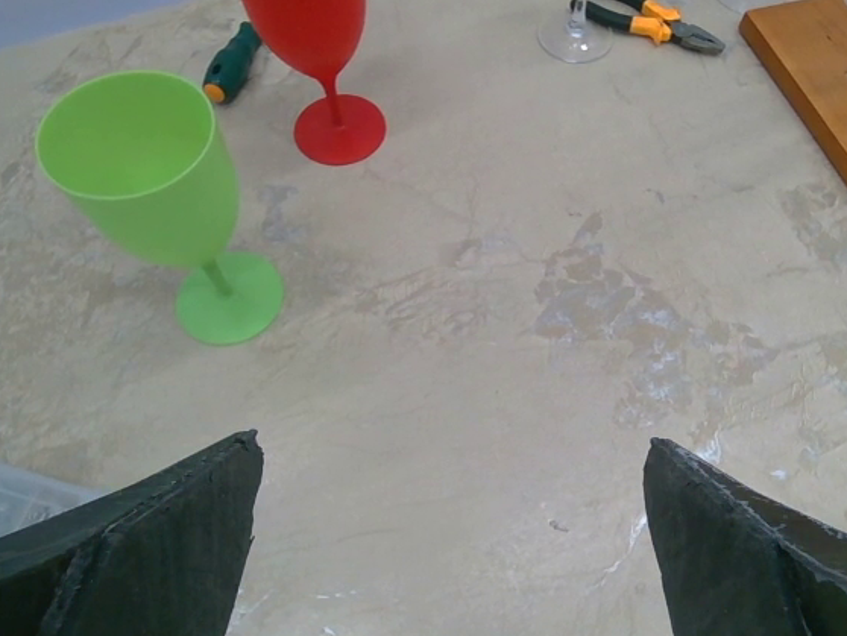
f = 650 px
**Question:** If you removed whichever of the green goblet seen at [131, 154] or the red goblet seen at [305, 6] is further left in the image, which would remain?
A: the green goblet B: the red goblet
**Answer:** B

**Question:** To place a cup beside the green goblet seen at [131, 154] on the side away from the red goblet seen at [305, 6], should it go left or right of the green goblet seen at [131, 154] in the image?
A: right B: left
**Answer:** B

